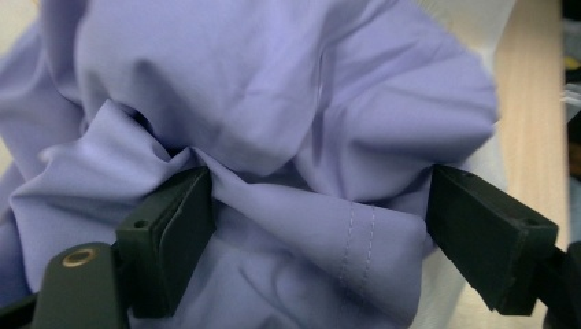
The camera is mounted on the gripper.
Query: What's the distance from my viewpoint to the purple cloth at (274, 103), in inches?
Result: 3.2
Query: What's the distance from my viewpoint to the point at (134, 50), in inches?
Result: 3.2
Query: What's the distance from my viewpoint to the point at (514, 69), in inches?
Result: 6.8
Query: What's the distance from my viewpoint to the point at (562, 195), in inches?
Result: 5.6
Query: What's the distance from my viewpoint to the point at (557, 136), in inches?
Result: 6.1
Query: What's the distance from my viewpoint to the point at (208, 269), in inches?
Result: 3.7
